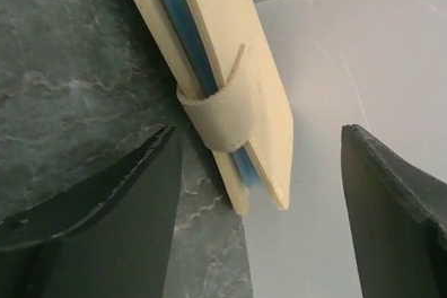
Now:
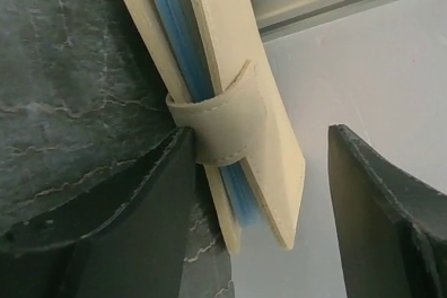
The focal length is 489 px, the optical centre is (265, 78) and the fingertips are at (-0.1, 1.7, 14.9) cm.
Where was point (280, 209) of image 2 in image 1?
[276, 173]
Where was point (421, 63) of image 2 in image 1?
[407, 26]
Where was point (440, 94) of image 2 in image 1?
[424, 54]
